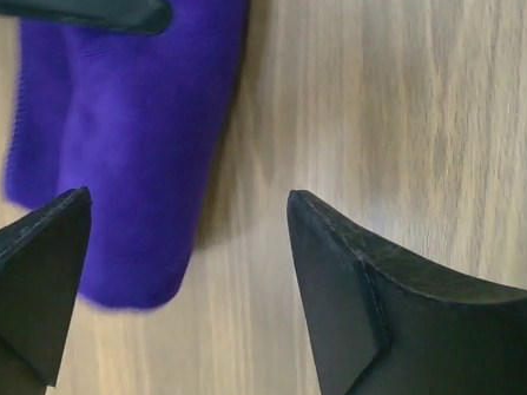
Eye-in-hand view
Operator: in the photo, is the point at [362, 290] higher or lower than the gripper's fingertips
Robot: The point at [362, 290] is lower in the photo.
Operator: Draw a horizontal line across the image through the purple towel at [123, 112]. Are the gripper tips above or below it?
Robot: In the image, the gripper tips are below the purple towel at [123, 112].
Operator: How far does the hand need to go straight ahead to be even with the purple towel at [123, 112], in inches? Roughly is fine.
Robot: 2 inches or so.
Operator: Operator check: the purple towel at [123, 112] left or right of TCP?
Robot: Left, I think.
